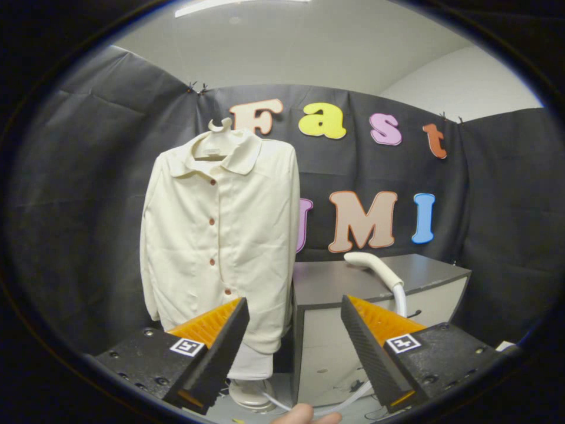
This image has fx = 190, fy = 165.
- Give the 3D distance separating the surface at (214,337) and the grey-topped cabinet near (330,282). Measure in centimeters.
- around 37.8 cm
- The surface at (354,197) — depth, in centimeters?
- around 79.5 cm
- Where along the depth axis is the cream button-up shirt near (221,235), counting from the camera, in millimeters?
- around 395 mm
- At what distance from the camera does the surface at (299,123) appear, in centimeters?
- around 81.0 cm
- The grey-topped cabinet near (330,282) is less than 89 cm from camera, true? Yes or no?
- yes
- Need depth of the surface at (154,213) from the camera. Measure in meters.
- around 0.409 m
